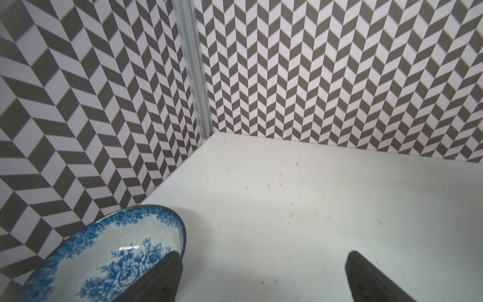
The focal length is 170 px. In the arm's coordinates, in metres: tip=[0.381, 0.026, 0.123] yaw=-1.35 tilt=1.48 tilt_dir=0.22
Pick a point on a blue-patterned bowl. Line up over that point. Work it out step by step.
Blue-patterned bowl: pixel (101, 260)
Going straight down, the gripper lands: below the image
Gap right in the image ≈ -0.191 m
Gap up in the image ≈ 0.064 m
Image right, in the arm's axes = (cos(yaw), sin(yaw)) = (cos(-1.35), sin(-1.35)) = (0.219, -0.976)
Image up, in the arm's axes = (-sin(yaw), cos(yaw)) = (0.976, 0.219)
Move = gap right * image right + gap up * image up = -0.191 * (0.219, -0.976) + 0.064 * (0.976, 0.219) = (0.021, 0.200) m
Goal = tip + move = (0.381, 0.026) + (0.021, 0.200) = (0.402, 0.226) m
Distance to move = sqrt(0.021^2 + 0.200^2) = 0.201 m
Lined up already (within 0.02 m)? 0.201 >= 0.02, so no
